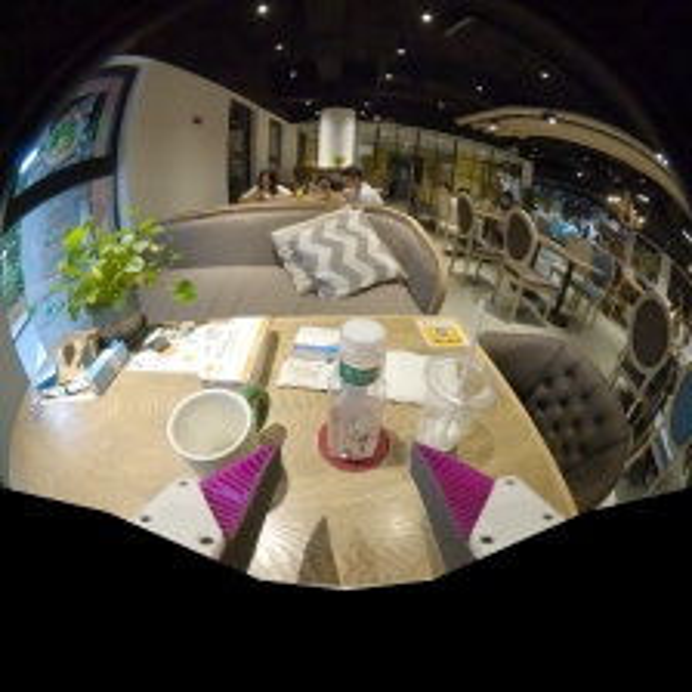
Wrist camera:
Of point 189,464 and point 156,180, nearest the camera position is point 189,464.
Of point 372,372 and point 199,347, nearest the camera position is point 372,372.
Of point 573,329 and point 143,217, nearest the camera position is point 143,217.
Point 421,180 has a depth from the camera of 5.1 meters.
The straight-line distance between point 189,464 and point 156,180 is 2.2 meters.
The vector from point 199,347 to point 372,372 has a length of 0.4 meters.
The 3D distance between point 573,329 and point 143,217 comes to 4.1 meters.
